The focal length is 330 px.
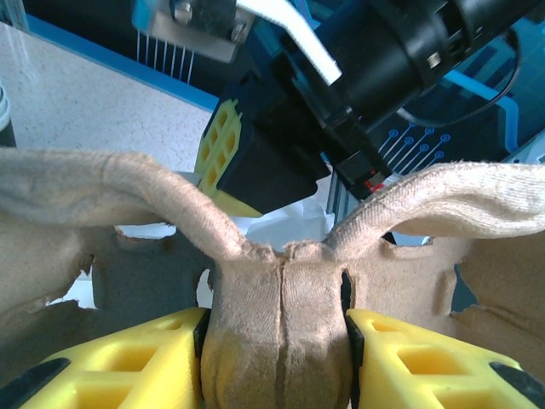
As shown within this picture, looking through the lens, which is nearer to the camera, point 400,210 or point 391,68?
point 400,210

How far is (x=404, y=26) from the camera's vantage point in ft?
0.441

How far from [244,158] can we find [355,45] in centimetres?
6.9

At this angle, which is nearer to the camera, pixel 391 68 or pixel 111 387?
pixel 111 387

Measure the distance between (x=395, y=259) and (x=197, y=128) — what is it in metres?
0.576

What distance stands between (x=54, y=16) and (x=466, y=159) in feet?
2.898

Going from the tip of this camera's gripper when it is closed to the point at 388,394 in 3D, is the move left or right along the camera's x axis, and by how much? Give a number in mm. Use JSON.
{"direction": "right", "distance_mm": 20}

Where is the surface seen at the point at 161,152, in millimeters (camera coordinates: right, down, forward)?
(-189, -87, 563)

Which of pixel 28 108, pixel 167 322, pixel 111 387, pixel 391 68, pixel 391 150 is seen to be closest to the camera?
pixel 111 387

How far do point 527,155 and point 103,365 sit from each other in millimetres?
398

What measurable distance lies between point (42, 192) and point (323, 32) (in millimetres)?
131

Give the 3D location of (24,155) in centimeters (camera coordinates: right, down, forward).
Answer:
(-5.3, -1.0, 6.9)

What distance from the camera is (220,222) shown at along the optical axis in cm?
6.9

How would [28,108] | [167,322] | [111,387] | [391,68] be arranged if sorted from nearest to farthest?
[111,387] < [167,322] < [391,68] < [28,108]

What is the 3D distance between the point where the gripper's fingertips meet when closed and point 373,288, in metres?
0.032

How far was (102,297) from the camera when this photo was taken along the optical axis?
4.01 inches

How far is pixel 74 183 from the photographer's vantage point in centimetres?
7.1

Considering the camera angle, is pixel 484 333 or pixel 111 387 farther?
pixel 484 333

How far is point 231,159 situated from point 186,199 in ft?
0.316

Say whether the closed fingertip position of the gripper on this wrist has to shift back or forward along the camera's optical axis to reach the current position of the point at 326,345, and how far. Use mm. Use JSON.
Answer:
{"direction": "back", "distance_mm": 24}

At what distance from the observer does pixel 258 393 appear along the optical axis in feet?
0.231

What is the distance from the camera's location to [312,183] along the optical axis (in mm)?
185

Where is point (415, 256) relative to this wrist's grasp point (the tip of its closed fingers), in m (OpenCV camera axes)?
(0.044, -0.018, 0.010)

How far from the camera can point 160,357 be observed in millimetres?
64

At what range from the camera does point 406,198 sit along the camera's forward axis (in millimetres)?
68

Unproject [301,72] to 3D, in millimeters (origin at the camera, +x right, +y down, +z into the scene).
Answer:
(12, -57, 144)

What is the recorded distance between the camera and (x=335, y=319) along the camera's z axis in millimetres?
72
